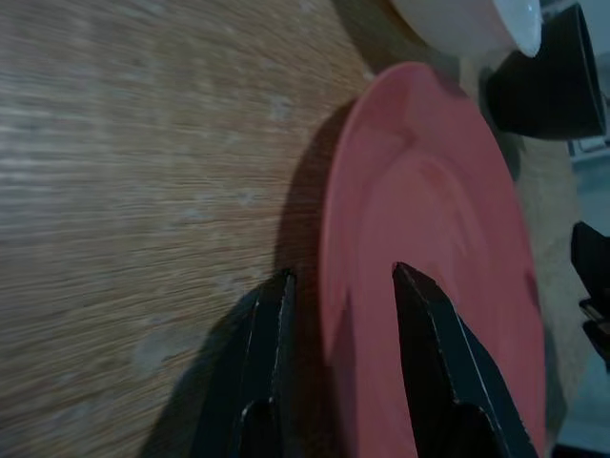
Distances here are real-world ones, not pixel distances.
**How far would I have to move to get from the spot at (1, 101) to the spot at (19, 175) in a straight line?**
14mm

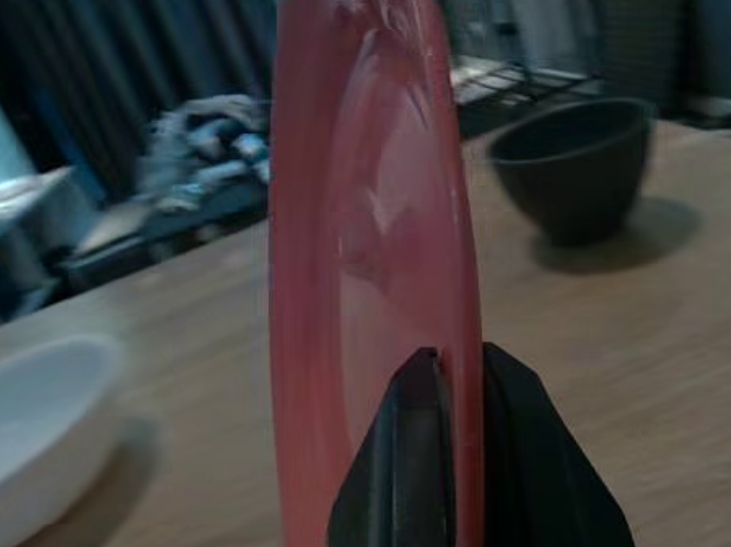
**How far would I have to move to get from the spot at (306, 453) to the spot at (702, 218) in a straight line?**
270mm

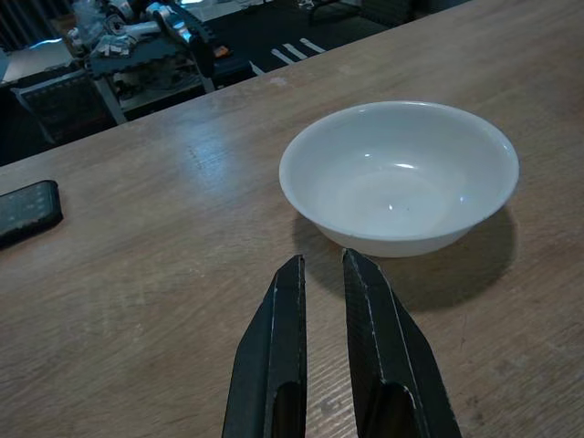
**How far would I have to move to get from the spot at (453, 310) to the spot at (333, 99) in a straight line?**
272mm

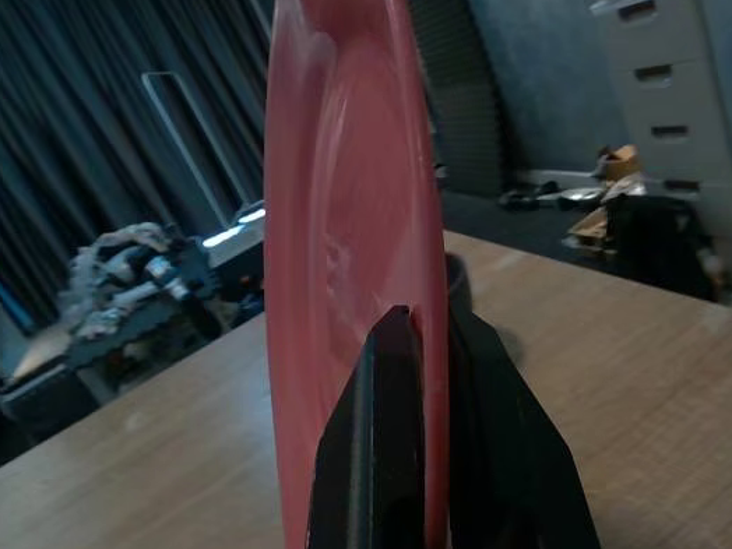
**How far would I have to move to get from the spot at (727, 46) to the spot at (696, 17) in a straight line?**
82mm

